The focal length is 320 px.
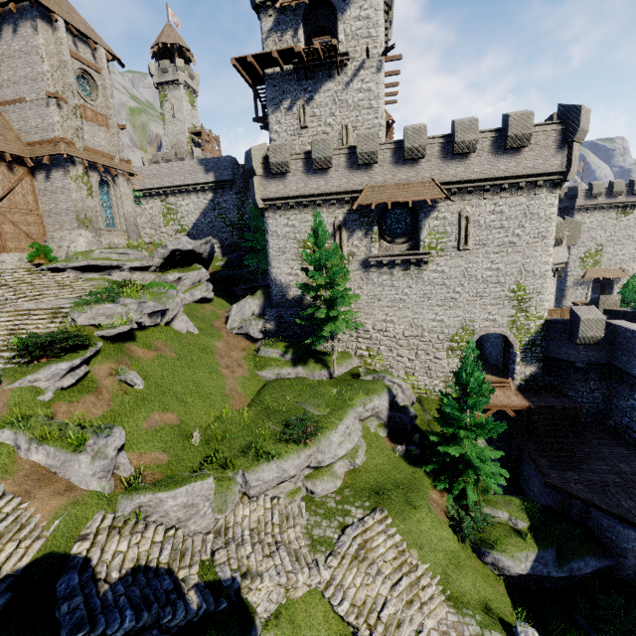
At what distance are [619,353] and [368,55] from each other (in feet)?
89.5

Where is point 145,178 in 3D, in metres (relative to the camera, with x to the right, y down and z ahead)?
(-20.77, -16.82, 38.31)

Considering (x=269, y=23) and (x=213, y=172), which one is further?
(x=213, y=172)

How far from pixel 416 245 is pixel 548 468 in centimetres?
1545

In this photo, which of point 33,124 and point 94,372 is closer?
point 94,372

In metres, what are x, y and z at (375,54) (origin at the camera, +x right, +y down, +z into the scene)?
(4.47, -20.64, 24.88)

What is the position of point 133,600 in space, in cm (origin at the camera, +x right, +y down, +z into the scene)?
(-484, 742, 834)

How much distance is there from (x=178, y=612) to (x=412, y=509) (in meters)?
10.1

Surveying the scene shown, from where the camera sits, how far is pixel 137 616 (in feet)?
26.0

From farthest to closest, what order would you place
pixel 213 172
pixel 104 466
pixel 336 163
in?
1. pixel 213 172
2. pixel 336 163
3. pixel 104 466

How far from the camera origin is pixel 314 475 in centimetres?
1565

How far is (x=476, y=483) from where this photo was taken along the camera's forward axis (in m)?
15.9

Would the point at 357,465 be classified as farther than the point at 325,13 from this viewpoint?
No

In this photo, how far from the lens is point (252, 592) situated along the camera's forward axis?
1040cm

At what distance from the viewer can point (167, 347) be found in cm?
1917

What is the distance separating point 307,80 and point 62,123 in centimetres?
1844

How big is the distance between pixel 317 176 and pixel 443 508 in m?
21.1

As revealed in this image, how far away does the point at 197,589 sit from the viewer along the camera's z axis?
9461 millimetres

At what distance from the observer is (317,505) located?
14820mm

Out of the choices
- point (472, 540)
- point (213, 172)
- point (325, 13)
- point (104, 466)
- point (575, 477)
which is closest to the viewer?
point (104, 466)

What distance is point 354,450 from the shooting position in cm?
1689

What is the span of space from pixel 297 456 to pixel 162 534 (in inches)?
237

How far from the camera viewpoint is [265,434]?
52.0 ft
